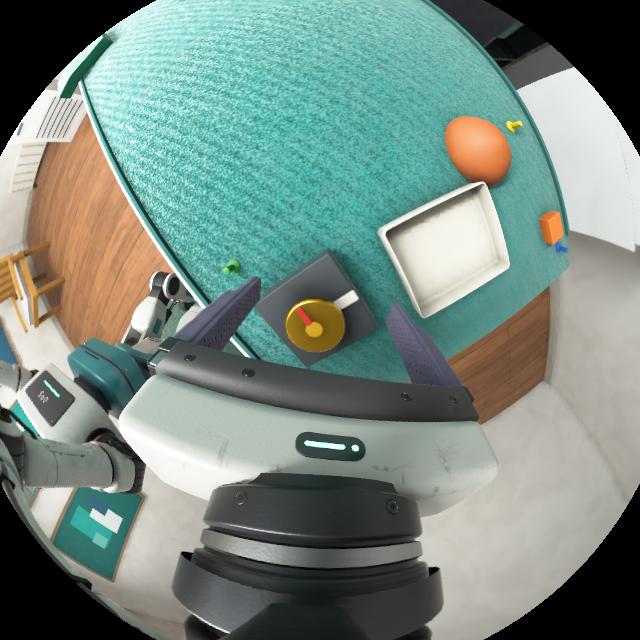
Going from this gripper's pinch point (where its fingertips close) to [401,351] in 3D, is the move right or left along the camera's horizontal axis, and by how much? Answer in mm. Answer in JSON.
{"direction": "right", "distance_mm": 60}

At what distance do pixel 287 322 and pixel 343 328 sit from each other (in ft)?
0.21

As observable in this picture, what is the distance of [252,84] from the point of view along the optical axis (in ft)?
0.55

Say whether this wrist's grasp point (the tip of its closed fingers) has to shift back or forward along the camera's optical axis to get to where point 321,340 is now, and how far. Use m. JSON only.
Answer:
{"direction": "forward", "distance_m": 0.052}

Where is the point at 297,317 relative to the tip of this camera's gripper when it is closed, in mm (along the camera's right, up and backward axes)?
(-32, -16, -40)

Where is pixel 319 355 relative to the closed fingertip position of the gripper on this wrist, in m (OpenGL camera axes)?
(-0.006, -0.069, -0.096)

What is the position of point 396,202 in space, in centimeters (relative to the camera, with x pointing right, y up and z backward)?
(10.3, 15.9, -25.0)

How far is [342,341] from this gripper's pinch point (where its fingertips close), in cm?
10.0

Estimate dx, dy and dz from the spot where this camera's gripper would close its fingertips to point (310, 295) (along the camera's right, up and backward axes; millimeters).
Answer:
(-17, 11, -57)

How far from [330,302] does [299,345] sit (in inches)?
2.63

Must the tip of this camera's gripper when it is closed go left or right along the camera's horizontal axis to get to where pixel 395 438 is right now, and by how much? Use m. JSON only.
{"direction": "right", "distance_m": 0.017}

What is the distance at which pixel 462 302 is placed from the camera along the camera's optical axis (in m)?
0.31

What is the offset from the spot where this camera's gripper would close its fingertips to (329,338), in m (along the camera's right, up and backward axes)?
(0.006, -0.041, -0.050)

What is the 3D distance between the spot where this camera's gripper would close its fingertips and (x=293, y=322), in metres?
0.06

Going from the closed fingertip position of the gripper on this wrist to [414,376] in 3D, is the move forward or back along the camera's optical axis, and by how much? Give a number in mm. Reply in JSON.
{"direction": "back", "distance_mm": 74}

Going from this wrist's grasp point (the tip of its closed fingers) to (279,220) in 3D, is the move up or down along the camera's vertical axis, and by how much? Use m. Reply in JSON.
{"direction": "up", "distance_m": 0.117}

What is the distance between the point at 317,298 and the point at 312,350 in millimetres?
68

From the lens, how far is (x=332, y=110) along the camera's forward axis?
193 millimetres

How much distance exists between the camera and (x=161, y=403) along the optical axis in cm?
4.9

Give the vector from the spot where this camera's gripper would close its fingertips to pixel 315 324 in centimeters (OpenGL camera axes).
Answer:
(-1.1, -2.4, -3.8)
